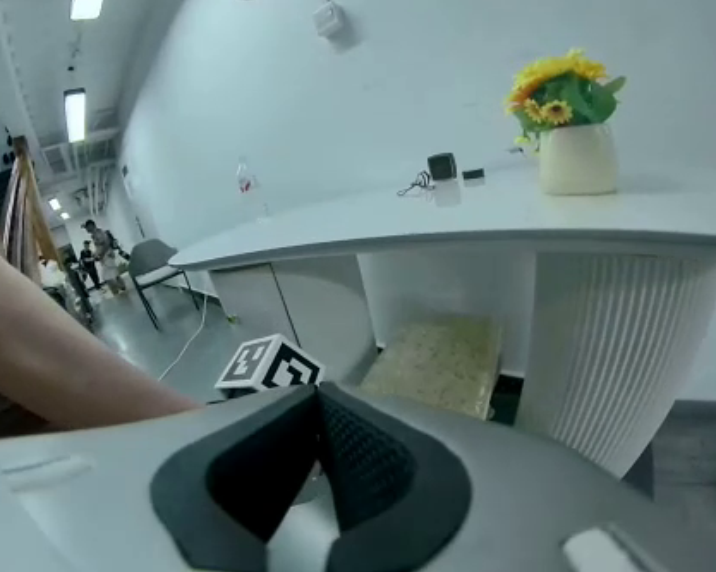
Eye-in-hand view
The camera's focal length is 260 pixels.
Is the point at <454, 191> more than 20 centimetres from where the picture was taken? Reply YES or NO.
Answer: YES
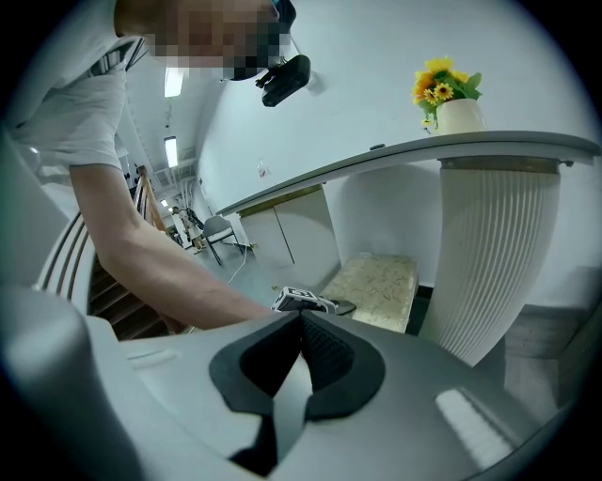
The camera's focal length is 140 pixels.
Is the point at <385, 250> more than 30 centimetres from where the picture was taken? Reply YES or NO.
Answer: YES
